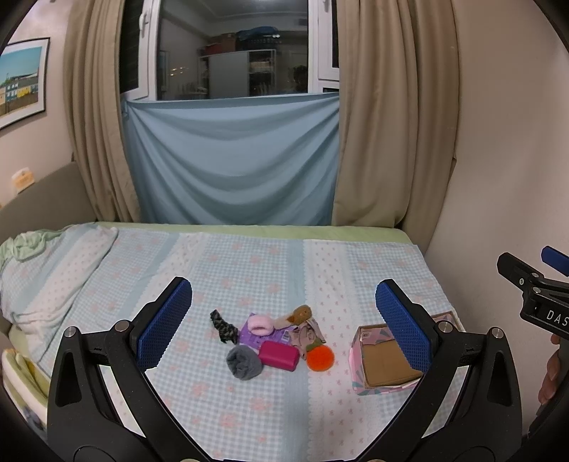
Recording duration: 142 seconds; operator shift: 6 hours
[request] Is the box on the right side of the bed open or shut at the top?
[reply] The box is open at the top.
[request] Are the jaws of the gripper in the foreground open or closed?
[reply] Wide open
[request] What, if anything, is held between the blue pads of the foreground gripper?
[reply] Nothing is held between the blue pads.
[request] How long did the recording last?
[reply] The recording lasted 142 seconds.
[request] What margin of depth does the bed located at (x=249, y=263) have over the magenta block located at (x=278, y=355)?
[reply] 14.5 inches
[request] How far is the blue cloth located at (x=231, y=164) beyond the grey sock roll located at (x=244, y=363) as seen from the camera?
[reply] 23.3 inches
[request] Depth estimate for the small teddy located at (x=298, y=315), please.
[reply] 23.7 inches
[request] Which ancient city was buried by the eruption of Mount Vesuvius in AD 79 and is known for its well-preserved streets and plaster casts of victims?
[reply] The city was Pompeii.
